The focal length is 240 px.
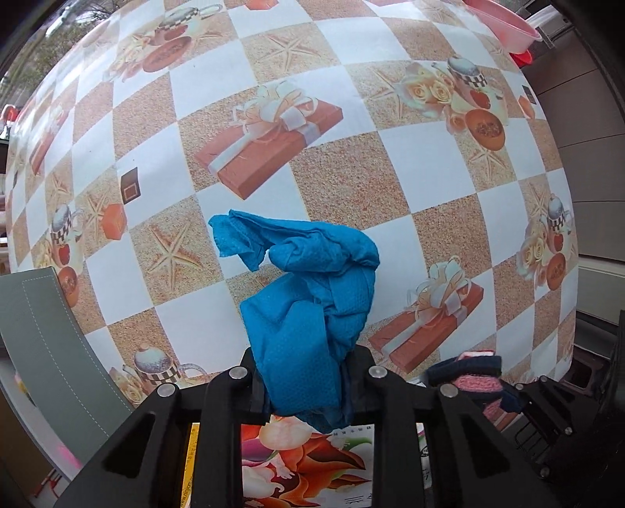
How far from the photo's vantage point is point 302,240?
81mm

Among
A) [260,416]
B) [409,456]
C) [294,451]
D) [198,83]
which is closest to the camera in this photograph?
[409,456]

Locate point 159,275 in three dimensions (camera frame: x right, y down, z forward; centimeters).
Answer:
(-10.5, 0.6, 15.0)

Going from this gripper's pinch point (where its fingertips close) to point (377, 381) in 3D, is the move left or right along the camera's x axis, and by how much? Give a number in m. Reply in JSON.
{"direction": "right", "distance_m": 0.024}

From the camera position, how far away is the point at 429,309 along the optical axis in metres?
0.16

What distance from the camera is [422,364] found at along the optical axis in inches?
6.38

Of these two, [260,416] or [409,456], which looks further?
[260,416]

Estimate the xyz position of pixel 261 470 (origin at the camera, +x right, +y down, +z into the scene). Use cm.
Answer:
(-2.6, 12.1, 10.2)

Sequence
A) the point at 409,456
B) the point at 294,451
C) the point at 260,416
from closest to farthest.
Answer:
the point at 409,456
the point at 260,416
the point at 294,451

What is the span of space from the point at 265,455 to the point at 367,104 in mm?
237

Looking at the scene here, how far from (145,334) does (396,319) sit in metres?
0.19

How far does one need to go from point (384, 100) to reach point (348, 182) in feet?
0.24

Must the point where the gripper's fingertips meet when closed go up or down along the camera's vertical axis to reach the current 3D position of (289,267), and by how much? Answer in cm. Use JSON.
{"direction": "up", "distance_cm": 3.5}

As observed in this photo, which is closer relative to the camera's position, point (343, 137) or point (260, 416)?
point (260, 416)

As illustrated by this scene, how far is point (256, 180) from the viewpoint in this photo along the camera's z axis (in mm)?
143

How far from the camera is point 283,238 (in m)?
0.09

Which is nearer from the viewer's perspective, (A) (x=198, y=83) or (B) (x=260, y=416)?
(B) (x=260, y=416)

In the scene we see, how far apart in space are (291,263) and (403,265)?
0.327ft

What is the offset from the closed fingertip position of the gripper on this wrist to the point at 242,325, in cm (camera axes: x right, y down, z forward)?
(-4.3, 0.5, 2.4)

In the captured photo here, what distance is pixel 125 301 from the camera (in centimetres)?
15.1

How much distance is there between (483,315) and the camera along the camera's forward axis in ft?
0.52

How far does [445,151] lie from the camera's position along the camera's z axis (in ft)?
0.47

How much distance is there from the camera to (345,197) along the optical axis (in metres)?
0.15

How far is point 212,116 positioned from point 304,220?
102mm

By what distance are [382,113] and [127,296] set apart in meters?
0.24

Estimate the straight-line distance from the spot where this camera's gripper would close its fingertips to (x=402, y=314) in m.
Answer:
0.07

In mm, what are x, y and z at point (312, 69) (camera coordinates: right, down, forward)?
(4, -145, 132)
